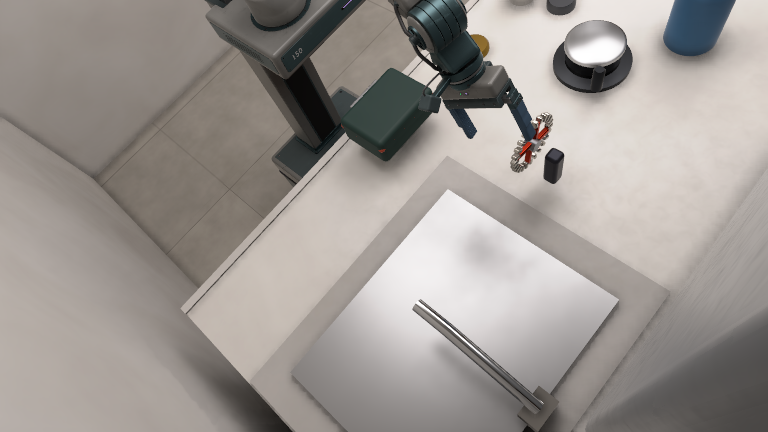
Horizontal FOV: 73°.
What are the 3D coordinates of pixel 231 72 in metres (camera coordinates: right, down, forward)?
(-0.794, -0.747, 2.684)

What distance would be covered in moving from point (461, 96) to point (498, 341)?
1.487 ft

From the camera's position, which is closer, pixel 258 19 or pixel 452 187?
pixel 452 187

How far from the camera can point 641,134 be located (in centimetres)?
108.3

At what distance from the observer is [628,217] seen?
1015mm

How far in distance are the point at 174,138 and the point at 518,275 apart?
211.0cm

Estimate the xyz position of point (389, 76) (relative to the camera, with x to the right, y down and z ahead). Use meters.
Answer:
(0.012, -0.312, 1.154)

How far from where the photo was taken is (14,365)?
668mm

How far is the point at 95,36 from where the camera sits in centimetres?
223.2

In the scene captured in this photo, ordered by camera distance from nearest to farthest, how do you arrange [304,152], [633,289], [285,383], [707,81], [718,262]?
[718,262] < [633,289] < [285,383] < [707,81] < [304,152]

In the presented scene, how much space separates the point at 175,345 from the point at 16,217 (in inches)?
18.24

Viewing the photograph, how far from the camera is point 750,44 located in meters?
1.113

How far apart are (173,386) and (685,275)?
999mm

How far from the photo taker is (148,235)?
2.354m

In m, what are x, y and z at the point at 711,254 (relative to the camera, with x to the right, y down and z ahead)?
(0.496, 0.058, 0.781)

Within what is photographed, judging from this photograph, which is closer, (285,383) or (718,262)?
(718,262)

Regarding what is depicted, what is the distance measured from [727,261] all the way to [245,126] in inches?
90.03

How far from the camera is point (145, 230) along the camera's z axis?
2370 mm

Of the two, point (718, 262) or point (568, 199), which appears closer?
point (718, 262)

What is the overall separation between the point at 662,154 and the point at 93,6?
223.4 cm

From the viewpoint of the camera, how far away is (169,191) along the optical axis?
2.437 meters

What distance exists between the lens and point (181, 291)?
186.0 cm

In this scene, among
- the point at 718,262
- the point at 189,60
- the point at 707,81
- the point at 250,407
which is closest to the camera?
the point at 718,262
